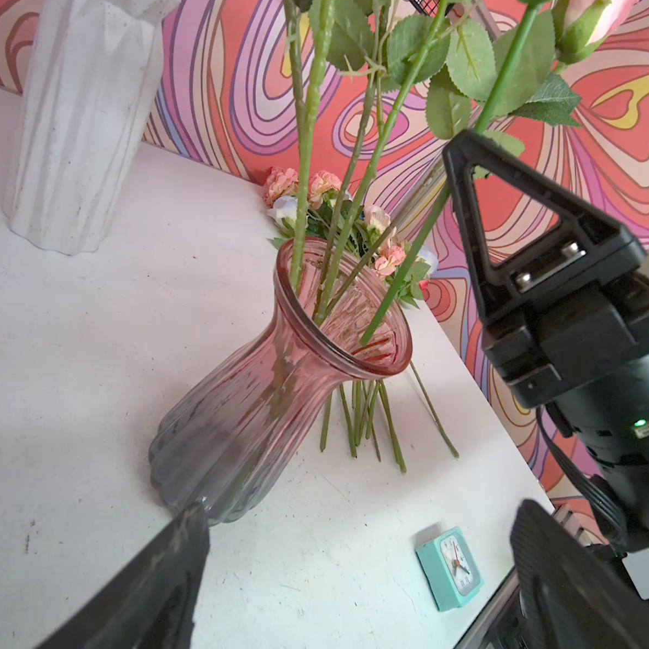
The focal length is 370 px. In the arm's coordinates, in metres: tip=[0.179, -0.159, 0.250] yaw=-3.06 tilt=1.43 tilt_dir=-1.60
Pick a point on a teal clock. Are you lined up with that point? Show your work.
Teal clock: pixel (454, 576)
Spot straight below the gripper: below the picture
Gap right in the picture: about 0.301 m
Gap up in the picture: about 0.114 m
Picture right, in the arm's axes = (cos(yaw), sin(yaw)) = (cos(-3.06), sin(-3.06)) = (-0.997, -0.082)
Picture up, in the arm's axes = (-sin(yaw), cos(yaw)) = (0.082, -0.997)
Move = gap right * picture right + gap up * picture up = 0.301 * (-0.997, -0.082) + 0.114 * (0.082, -0.997) = (-0.291, -0.138) m
Goal = tip + move = (0.179, -0.159) + (-0.291, -0.138) = (-0.112, -0.297) m
Length of the move = sqrt((-0.291)^2 + (-0.138)^2) = 0.322 m
Lined up (within 0.02 m)? 0.322 >= 0.02, so no
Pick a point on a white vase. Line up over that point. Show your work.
White vase: pixel (96, 63)
Spot straight below the gripper: below the picture
Gap right in the picture: about -0.192 m
Gap up in the picture: about 0.270 m
Picture right, in the arm's axes = (cos(yaw), sin(yaw)) = (cos(-3.06), sin(-3.06)) = (-0.997, -0.082)
Picture up, in the arm's axes = (-sin(yaw), cos(yaw)) = (0.082, -0.997)
Move = gap right * picture right + gap up * picture up = -0.192 * (-0.997, -0.082) + 0.270 * (0.082, -0.997) = (0.214, -0.253) m
Goal = tip + move = (0.179, -0.159) + (0.214, -0.253) = (0.393, -0.412) m
Length of the move = sqrt(0.214^2 + (-0.253)^2) = 0.331 m
Already lined up (within 0.02 m)? 0.331 >= 0.02, so no
